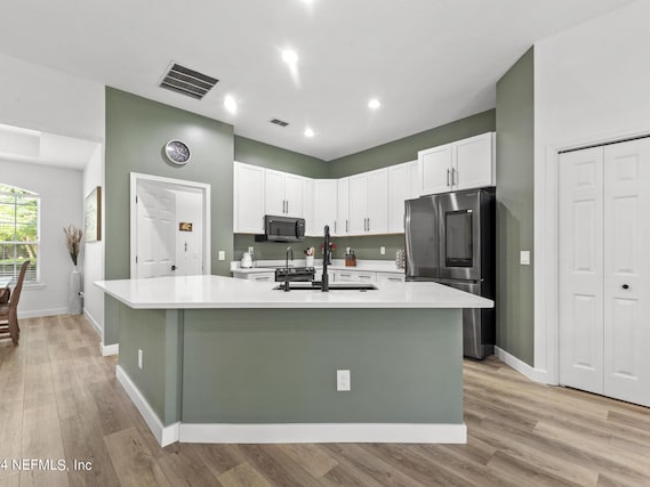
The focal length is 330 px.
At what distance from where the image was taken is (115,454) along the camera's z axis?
183 centimetres

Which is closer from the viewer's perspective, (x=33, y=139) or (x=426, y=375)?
(x=426, y=375)

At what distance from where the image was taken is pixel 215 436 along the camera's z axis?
1.93m

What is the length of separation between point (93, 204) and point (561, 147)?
5631mm

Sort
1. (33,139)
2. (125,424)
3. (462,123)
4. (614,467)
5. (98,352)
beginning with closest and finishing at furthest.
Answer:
(614,467) < (125,424) < (98,352) < (462,123) < (33,139)

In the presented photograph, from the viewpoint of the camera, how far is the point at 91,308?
507 centimetres

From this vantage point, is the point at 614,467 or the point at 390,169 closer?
the point at 614,467

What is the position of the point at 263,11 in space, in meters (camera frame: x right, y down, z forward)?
(-0.46, -1.75, 2.47)

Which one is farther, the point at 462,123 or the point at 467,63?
the point at 462,123

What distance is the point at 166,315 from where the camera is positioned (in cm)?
191

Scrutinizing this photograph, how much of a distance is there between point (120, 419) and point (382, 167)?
15.5ft

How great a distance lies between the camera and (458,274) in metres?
3.50

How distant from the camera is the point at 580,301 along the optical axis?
265 centimetres

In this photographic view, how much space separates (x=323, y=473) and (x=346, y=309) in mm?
835

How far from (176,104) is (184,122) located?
0.23 m

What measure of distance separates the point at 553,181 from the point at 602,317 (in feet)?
3.83

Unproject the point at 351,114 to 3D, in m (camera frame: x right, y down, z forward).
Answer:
(0.35, -1.70, 4.28)

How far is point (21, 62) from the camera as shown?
317cm

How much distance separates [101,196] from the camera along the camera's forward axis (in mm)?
4007

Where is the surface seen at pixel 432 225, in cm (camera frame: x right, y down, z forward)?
(125, -21, 376)

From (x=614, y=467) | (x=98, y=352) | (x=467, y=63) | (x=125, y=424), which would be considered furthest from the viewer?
(x=98, y=352)

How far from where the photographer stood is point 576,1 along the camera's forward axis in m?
2.35

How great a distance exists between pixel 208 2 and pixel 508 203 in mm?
3147
